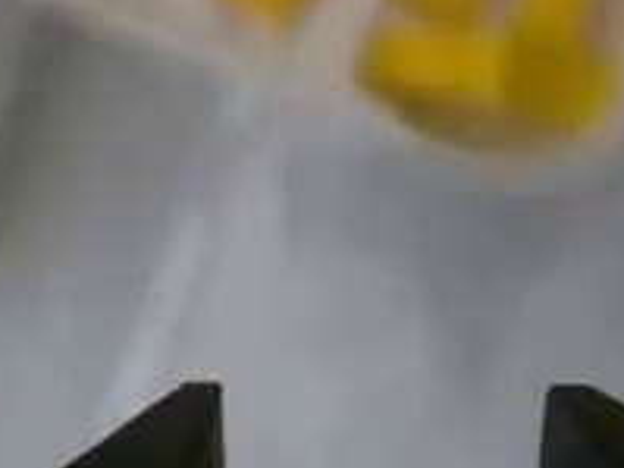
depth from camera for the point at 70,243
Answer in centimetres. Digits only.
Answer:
29.3
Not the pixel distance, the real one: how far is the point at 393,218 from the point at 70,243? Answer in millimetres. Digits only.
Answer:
94
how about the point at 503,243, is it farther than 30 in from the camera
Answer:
Nope
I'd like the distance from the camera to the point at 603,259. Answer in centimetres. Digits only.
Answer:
27.5
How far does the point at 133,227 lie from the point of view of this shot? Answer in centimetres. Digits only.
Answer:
29.0
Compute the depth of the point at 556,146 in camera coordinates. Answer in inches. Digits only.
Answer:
7.6
